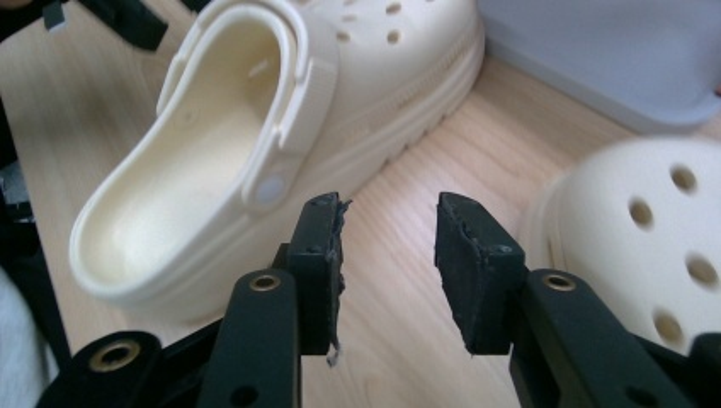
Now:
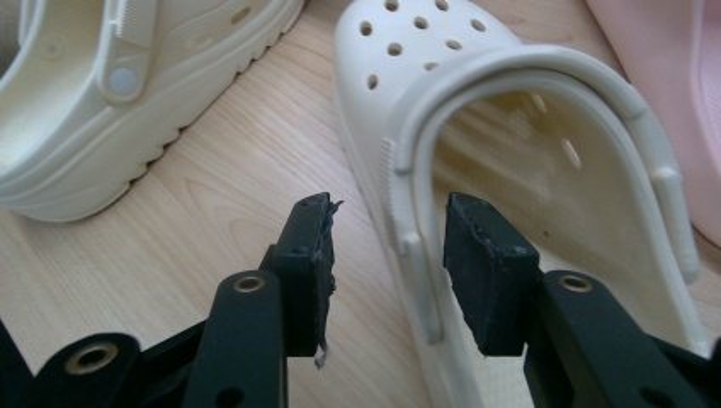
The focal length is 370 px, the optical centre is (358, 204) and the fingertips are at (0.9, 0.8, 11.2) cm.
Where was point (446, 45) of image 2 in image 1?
out of view
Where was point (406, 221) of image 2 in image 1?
out of view
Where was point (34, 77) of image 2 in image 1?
[165, 143]
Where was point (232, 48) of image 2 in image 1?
[389, 135]
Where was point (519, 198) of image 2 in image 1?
out of view
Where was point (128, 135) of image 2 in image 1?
[258, 243]
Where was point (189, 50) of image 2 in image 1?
[343, 143]
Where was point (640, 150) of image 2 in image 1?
out of view
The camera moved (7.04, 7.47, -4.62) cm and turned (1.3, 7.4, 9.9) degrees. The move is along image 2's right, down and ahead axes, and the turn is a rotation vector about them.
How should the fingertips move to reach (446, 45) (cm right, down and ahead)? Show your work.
Match in image 1: out of view, so can't triangulate
Depth by eye ≈ 16.1 cm
Right of the camera = (x − centre x) × depth ÷ focal length = (446 − 358) × 16.1 ÷ 370 = 3.8 cm
Down from the camera = (y − centre y) × depth ÷ focal length = (45 − 204) × 16.1 ÷ 370 = -6.9 cm
From the fingertips = (right, down, depth) − fingertips = (3.8, -6.9, 16.1) − (0.9, 0.8, 11.2) = (2.9, -7.7, 4.9) cm
Between the fingers? no
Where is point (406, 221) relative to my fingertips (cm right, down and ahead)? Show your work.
Match in image 1: out of view, so can't triangulate
Depth by eye ≈ 11.2 cm
Right of the camera = (x − centre x) × depth ÷ focal length = (406 − 358) × 11.2 ÷ 370 = 1.5 cm
Down from the camera = (y − centre y) × depth ÷ focal length = (221 − 204) × 11.2 ÷ 370 = 0.5 cm
From the fingertips = (right, down, depth) − fingertips = (1.5, 0.5, 11.2) − (0.9, 0.8, 11.2) = (0.6, -0.3, 0.0) cm
Between the fingers? yes
